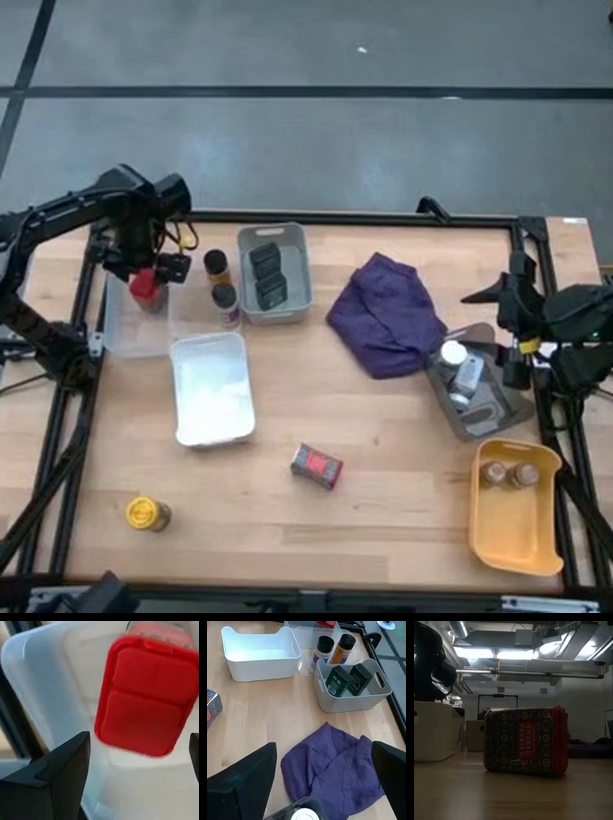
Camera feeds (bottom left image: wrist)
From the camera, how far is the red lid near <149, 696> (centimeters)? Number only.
10.4
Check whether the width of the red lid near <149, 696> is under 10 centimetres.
Yes.
